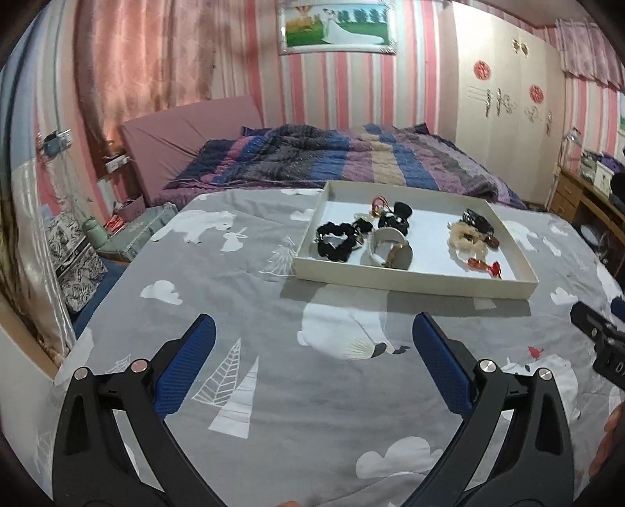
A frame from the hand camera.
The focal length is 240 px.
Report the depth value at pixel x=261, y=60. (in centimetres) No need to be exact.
225 centimetres.

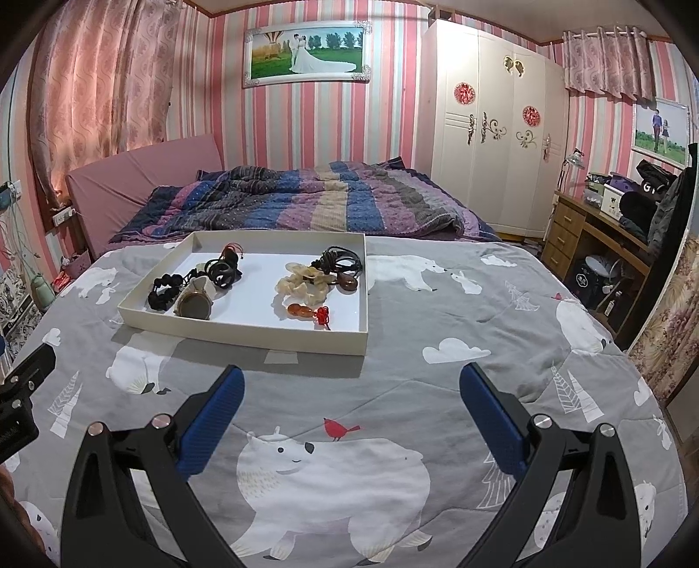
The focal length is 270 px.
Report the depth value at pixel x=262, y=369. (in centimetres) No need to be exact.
25 centimetres.

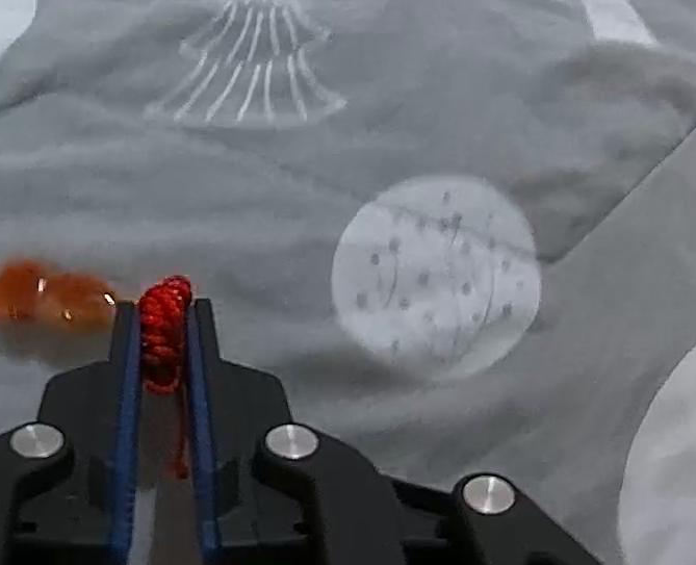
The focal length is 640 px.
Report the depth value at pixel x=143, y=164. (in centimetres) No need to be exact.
15 centimetres.

